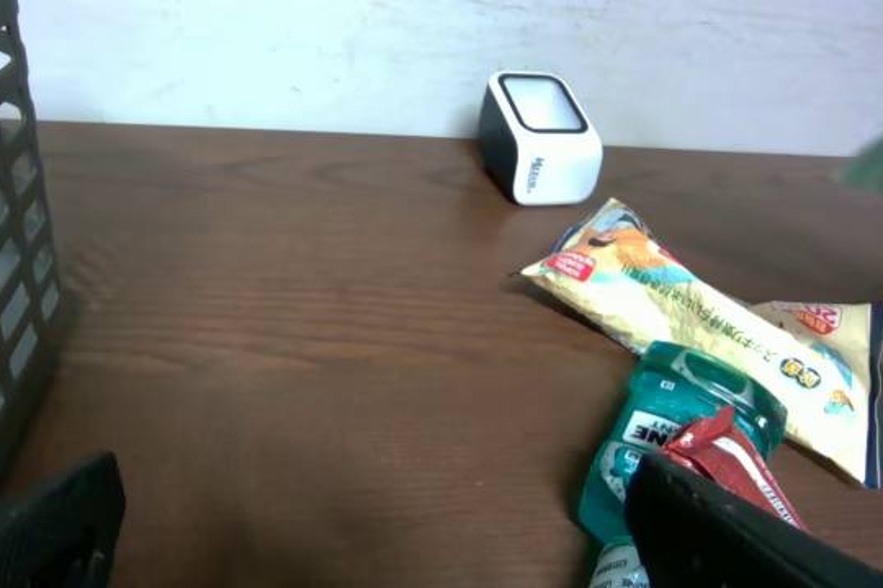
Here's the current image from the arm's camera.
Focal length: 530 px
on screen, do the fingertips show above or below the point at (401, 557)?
above

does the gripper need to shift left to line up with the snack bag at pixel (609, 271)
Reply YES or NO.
NO

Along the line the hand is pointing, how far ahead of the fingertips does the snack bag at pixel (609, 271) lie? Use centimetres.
24.1 centimetres

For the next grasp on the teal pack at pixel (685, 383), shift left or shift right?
right

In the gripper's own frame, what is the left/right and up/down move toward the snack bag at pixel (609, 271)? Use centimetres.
right 15.3 centimetres, down 6.4 centimetres

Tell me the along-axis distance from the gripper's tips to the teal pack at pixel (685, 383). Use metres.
0.161 metres

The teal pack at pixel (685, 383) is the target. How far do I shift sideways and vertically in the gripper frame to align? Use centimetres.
right 16.8 centimetres, down 9.3 centimetres

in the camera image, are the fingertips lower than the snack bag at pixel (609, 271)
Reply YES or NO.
YES

